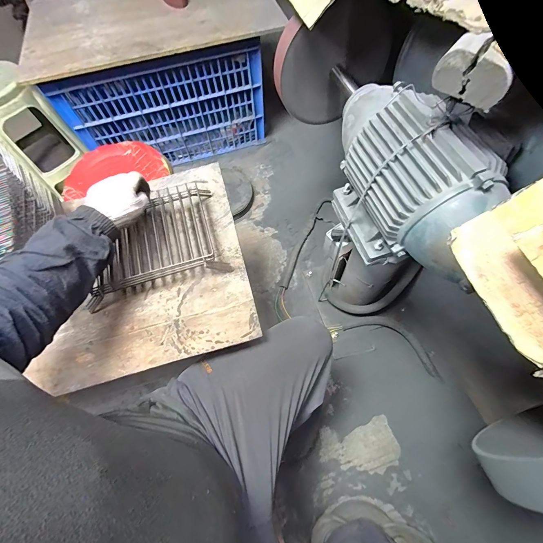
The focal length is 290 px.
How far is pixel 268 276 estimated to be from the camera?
114.0 cm

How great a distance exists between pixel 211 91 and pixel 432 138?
1.042 metres

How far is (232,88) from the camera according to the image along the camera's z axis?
3.965 ft

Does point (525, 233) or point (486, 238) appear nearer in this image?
point (525, 233)

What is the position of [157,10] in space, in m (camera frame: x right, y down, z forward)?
(-0.448, -1.025, 1.122)

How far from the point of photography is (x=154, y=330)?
0.551 metres

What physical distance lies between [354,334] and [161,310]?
0.666 meters

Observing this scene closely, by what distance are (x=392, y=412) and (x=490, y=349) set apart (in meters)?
0.335

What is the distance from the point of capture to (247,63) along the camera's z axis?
113.7 cm

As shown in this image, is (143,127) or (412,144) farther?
(143,127)

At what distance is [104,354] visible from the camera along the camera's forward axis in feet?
1.763

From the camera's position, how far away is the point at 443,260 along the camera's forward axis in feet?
1.466

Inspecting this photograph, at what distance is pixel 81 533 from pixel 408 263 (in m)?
0.891

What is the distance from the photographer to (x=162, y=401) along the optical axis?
0.501m

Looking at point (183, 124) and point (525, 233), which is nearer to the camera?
point (525, 233)

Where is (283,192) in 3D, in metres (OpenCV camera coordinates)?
(0.056, -0.365, 1.322)

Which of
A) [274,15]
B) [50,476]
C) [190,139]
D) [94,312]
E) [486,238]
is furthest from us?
[190,139]

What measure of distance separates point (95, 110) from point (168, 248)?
0.929 meters

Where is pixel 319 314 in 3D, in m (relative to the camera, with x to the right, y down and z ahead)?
(0.174, 0.156, 1.036)

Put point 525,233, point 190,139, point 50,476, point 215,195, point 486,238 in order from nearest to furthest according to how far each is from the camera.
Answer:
point 50,476, point 525,233, point 486,238, point 215,195, point 190,139

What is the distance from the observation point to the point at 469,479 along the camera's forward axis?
776 mm

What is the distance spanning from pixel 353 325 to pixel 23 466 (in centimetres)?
91.2

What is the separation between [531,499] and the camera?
1.008ft
